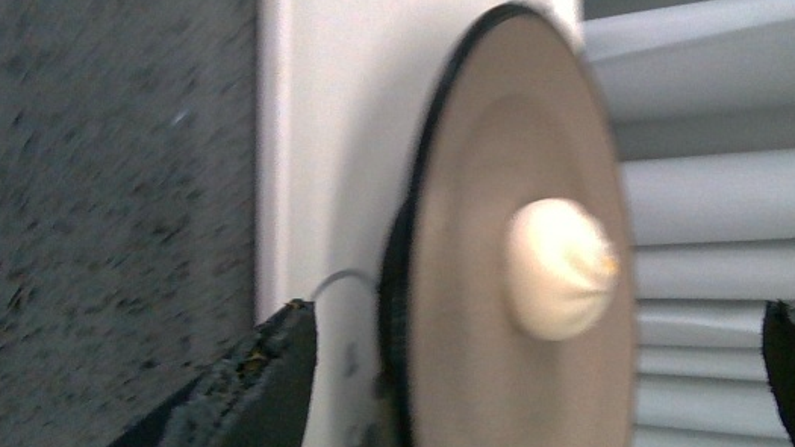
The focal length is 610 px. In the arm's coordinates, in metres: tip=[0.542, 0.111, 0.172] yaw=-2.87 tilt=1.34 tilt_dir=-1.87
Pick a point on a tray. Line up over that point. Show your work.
Tray: at (373, 40)
Going straight down, the gripper lands at: (136, 348)
Error right in the picture ≈ 0.052 m
Error up in the picture ≈ 0.117 m
Picture right, in the arm's axes = (cos(yaw), sin(yaw)) = (cos(-2.87), sin(-2.87)) = (-0.963, -0.268)
Picture up, in the arm's axes = (-sin(yaw), cos(yaw)) = (0.268, -0.963)
Move = error right × picture right + error up × picture up = 0.052 × (-0.963, -0.268) + 0.117 × (0.268, -0.963) = (-0.019, -0.127) m
Goal = tip + move = (0.542, 0.111) + (-0.019, -0.127) = (0.523, -0.016) m
Distance to move = √((-0.019)² + (-0.127)²) = 0.128 m
Lined up before the move (within 0.02 m)? 0.128 ≥ 0.02, so no
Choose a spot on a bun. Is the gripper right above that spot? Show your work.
Bun: at (561, 268)
Going straight down, the gripper lands at: (136, 348)
Error right in the picture ≈ 0.124 m
Error up in the picture ≈ 0.046 m
Picture right, in the arm's axes = (cos(yaw), sin(yaw)) = (cos(-2.87), sin(-2.87)) = (-0.963, -0.268)
Picture up, in the arm's axes = (-sin(yaw), cos(yaw)) = (0.268, -0.963)
Move = error right × picture right + error up × picture up = 0.124 × (-0.963, -0.268) + 0.046 × (0.268, -0.963) = (-0.107, -0.078) m
Goal = tip + move = (0.542, 0.111) + (-0.107, -0.078) = (0.435, 0.033) m
Distance to move = √((-0.107)² + (-0.078)²) = 0.132 m
Lined up (within 0.02 m)? 0.132 ≥ 0.02, so no
